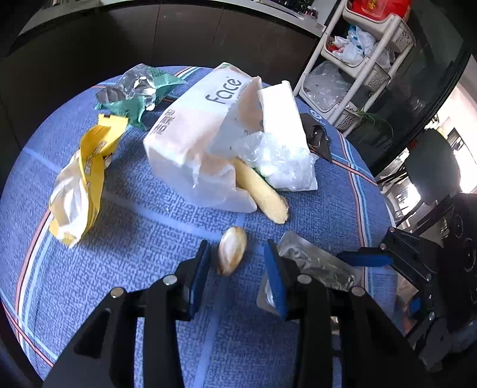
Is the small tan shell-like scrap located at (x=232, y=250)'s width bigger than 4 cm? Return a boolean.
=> false
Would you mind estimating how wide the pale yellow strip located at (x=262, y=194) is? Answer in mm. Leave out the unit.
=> 17
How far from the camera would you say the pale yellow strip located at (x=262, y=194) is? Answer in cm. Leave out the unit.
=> 14.3
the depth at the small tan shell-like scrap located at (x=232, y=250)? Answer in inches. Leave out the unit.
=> 4.7
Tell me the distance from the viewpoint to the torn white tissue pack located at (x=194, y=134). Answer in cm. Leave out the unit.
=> 9.8
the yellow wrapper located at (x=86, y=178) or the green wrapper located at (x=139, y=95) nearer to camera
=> yellow wrapper
